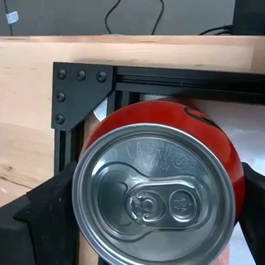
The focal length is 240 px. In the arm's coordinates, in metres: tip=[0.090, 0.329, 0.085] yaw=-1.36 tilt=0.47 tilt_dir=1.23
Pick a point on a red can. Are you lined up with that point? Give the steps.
Red can: at (158, 192)
Spot straight below the gripper: (160, 176)
Error right in the image: about 0.009 m
Error up in the image: about 0.002 m
Image right, in the arm's axes = (cos(yaw), sin(yaw)) = (cos(-1.36), sin(-1.36)) = (0.209, -0.978)
Image up, in the arm's axes = (-sin(yaw), cos(yaw)) = (0.978, 0.209)
Move = error right * image right + error up * image up = 0.009 * (0.209, -0.978) + 0.002 * (0.978, 0.209) = (0.004, -0.008) m
Goal = tip + move = (0.090, 0.329) + (0.004, -0.008) = (0.094, 0.321) m
Distance to move = sqrt(0.004^2 + (-0.008)^2) = 0.009 m
Lined up (within 0.02 m)? 0.009 < 0.02, so yes
